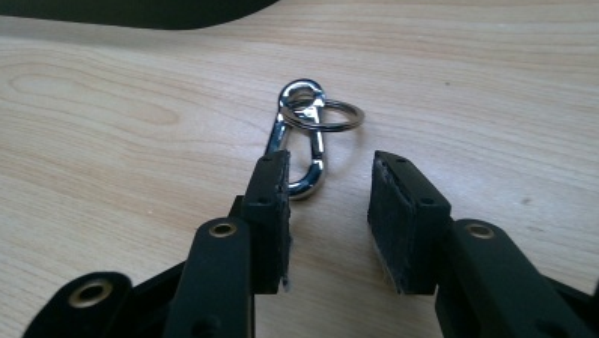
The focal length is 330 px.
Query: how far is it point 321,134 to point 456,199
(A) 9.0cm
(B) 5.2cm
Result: B
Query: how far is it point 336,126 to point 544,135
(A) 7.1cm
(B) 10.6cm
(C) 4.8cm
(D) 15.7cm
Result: A
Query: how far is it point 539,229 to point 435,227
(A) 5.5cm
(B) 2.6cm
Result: A
